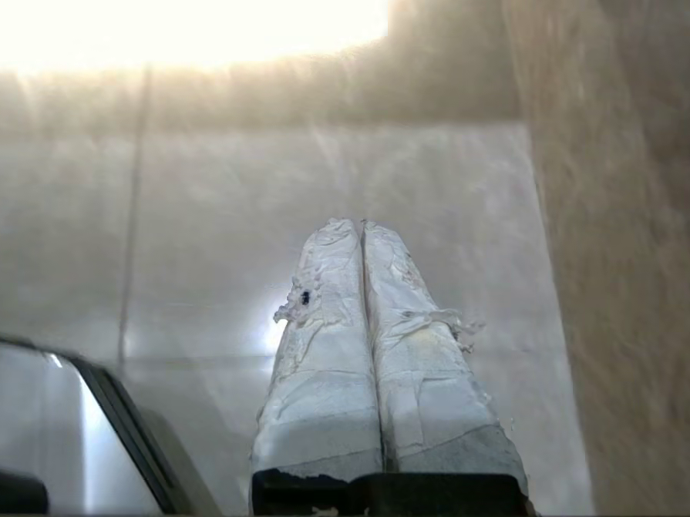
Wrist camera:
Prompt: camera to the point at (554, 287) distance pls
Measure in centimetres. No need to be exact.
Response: 67 centimetres

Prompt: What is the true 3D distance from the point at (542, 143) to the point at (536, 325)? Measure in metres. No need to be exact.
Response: 0.25 metres

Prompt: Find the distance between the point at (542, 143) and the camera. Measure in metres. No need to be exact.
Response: 0.70 metres

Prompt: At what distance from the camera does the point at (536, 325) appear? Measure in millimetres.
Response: 648 millimetres

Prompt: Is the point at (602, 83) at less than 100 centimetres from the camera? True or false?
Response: true

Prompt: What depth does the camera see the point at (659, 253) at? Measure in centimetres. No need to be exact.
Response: 47 centimetres

